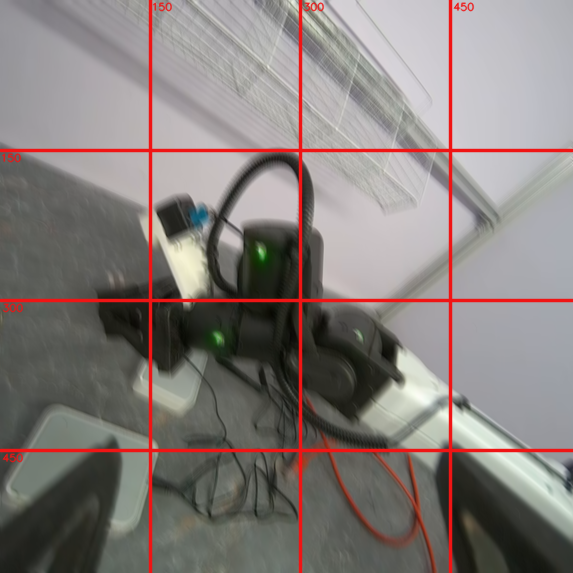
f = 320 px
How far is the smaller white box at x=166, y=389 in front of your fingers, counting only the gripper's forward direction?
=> 21.4 centimeters
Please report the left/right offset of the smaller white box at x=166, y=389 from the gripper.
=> left by 11.4 centimeters
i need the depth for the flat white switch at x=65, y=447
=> 27.9 centimeters
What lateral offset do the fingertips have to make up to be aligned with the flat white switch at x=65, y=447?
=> left by 17.6 centimeters
